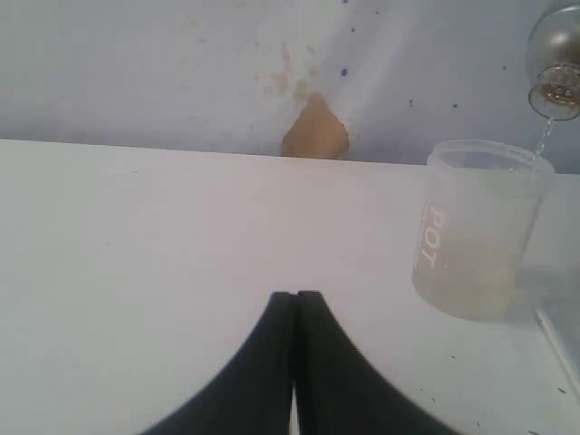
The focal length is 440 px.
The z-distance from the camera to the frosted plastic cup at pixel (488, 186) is 332 millimetres.
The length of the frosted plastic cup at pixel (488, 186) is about 152 millimetres.
